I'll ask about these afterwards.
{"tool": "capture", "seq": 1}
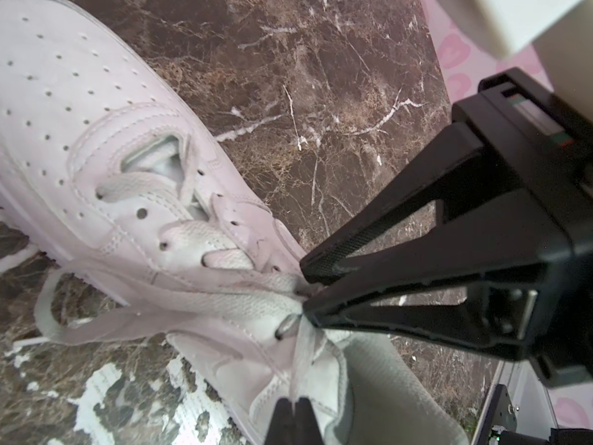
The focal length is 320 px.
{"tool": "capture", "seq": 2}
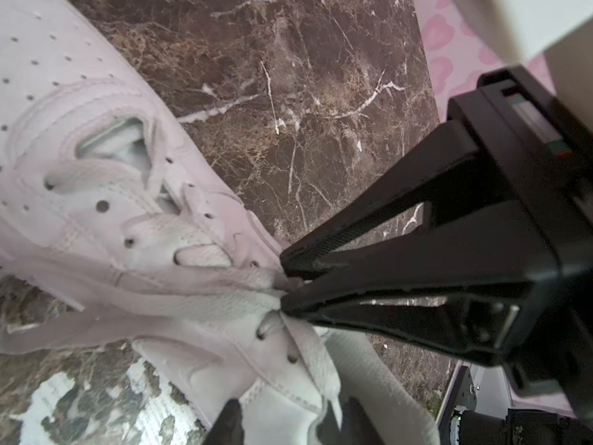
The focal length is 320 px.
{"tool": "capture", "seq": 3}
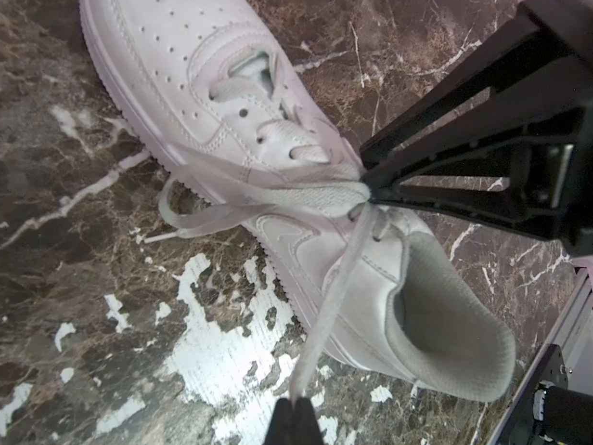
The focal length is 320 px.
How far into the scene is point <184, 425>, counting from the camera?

It's about 18.6 cm away.

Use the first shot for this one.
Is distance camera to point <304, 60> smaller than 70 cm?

yes

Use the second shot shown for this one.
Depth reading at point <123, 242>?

I'd estimate 10.3 cm.

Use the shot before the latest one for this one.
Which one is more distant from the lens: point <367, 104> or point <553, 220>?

Point <367, 104> is the farther one.

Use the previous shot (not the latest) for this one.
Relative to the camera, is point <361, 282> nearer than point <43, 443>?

yes

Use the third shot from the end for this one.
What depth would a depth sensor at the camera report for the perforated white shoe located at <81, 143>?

The depth is 12.2 cm.

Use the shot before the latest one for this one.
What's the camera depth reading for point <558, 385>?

10.0 cm or so.

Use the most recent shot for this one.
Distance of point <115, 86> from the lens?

Depth: 16.4 cm.

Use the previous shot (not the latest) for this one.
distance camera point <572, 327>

8.8 cm or so.

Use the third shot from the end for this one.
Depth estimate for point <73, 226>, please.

Roughly 12.4 cm.

